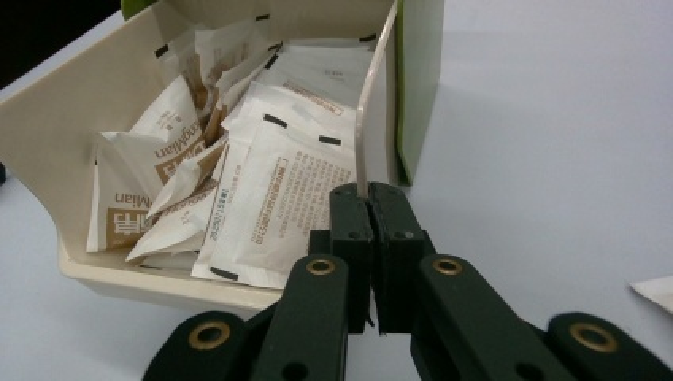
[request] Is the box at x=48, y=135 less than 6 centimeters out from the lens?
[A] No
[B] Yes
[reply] [A]
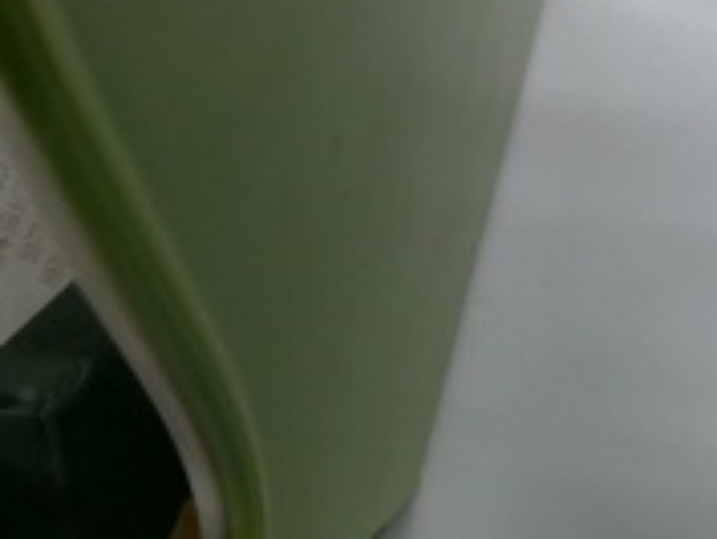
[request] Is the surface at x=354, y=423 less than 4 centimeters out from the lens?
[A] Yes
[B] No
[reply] [B]
